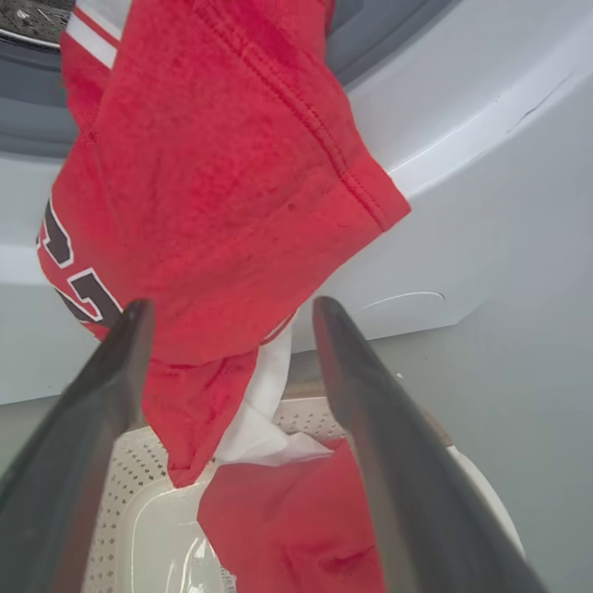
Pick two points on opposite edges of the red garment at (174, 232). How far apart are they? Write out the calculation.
Actual span ~ 16.1 cm
Opposite edges: (52, 283), (368, 153)
Apparent span = sqrt((368 - 52)**2 + (283 - 153)**2) = 342 px
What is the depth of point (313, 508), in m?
0.311
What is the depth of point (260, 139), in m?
0.154
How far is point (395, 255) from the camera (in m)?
0.290
